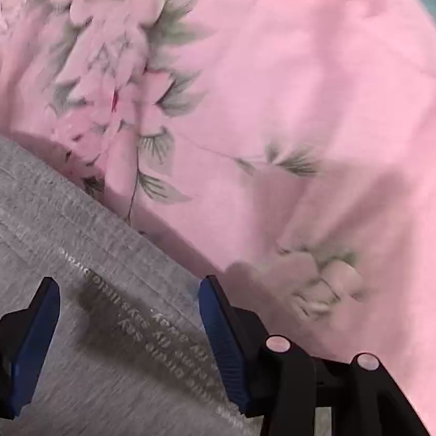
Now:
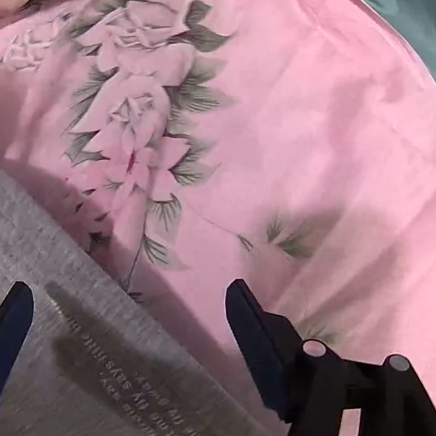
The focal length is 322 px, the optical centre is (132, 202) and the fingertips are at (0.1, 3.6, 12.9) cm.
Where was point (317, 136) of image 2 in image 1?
[303, 54]
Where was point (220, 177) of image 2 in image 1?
[209, 104]
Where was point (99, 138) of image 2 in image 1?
[80, 86]
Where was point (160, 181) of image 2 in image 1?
[148, 116]
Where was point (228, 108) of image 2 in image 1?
[207, 39]
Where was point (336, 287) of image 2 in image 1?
[347, 204]
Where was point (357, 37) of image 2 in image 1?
out of view
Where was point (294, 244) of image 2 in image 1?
[297, 162]
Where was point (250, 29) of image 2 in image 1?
out of view
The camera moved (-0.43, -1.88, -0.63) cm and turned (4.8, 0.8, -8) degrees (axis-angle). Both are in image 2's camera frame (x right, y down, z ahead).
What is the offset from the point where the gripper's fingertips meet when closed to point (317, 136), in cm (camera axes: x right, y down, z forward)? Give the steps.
In image 1: (303, 54)
Lens distortion: too large to triangulate
Estimated depth ≈ 17.3 cm
Right of the camera ≈ 11.5 cm
Down from the camera ≈ -4.1 cm
From the fingertips = (right, down, depth) − fingertips = (11.5, -4.1, 17.3) − (0.1, 3.6, 12.9) = (11.4, -7.7, 4.4) cm
Between the fingers? no
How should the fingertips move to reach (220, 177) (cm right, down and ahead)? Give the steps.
In image 1: (209, 104)
Lens distortion: too large to triangulate
Estimated depth ≈ 17.5 cm
Right of the camera = (x − centre x) × depth ÷ focal length = (220 − 132) × 17.5 ÷ 322 = 4.8 cm
Down from the camera = (y − centre y) × depth ÷ focal length = (177 − 202) × 17.5 ÷ 322 = -1.4 cm
From the fingertips = (right, down, depth) − fingertips = (4.8, -1.4, 17.5) − (0.1, 3.6, 12.9) = (4.7, -5.0, 4.6) cm
Between the fingers? no
